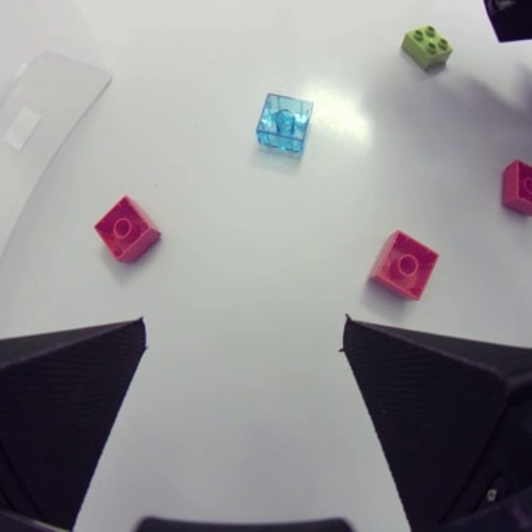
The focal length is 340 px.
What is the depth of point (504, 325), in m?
0.18
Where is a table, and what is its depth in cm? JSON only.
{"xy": [228, 192], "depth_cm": 22.6}
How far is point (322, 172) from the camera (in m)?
0.22
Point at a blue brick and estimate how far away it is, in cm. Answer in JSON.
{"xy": [285, 121], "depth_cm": 20.9}
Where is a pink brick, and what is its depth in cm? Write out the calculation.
Location: (126, 228)
Opposite edges: (107, 251), (144, 214)
Span in pixels = sqrt((144 - 107)**2 + (251 - 214)**2) = 52 px
True span ~ 3.5 cm
Distance from the camera = focal length * true span / span in pixels = 340 * 3.5 / 52 = 22.9 cm
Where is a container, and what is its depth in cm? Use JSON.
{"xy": [58, 90], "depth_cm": 26.8}
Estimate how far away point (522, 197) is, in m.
0.18
